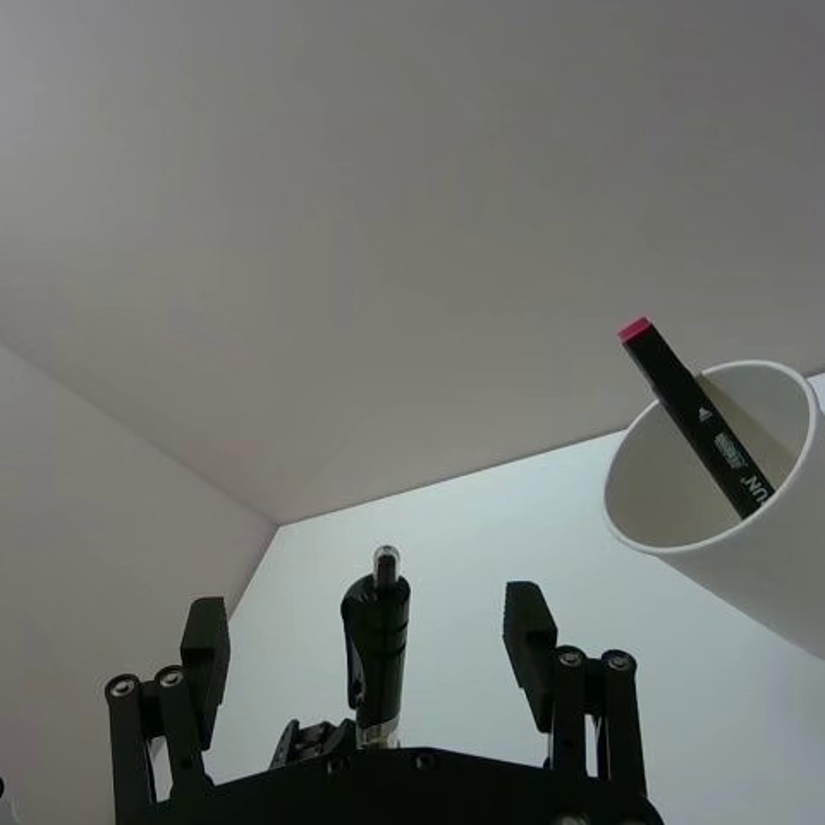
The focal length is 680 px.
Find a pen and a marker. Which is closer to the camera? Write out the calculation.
Pen: pixel (377, 643), depth ≈ 16.6 cm
Marker: pixel (688, 415), depth ≈ 28.9 cm
Compare the depths: 16.6 < 28.9
Closer: pen
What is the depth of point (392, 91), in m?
0.349
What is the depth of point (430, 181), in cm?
39.0
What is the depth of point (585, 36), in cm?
29.0
